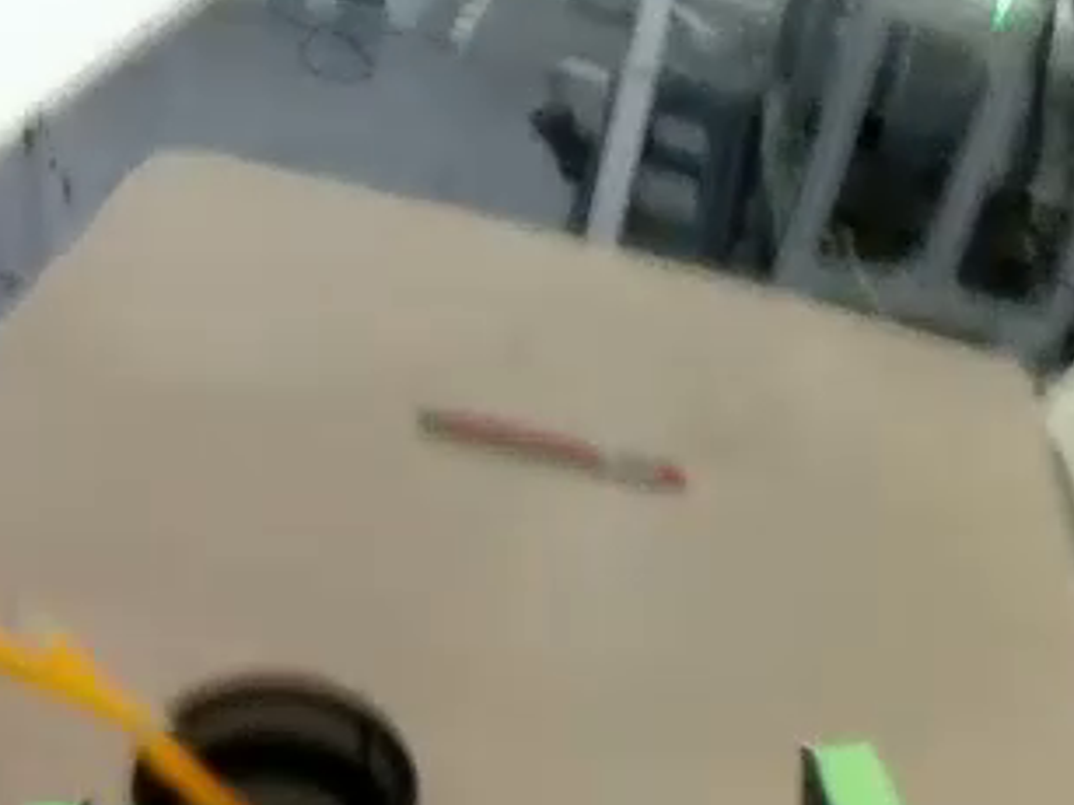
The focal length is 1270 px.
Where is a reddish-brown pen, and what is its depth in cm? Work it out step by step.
Location: (550, 449)
Opposite edges: (417, 416), (686, 481)
Span in pixels = √((686 - 417)² + (481 - 416)²) = 277 px
Actual span ≈ 14.1 cm
Depth = focal length × actual span / span in pixels = 1270 × 14.1 / 277 = 64.6 cm
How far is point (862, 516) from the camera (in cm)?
63.8
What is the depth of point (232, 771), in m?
0.382
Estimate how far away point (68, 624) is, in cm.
50.7
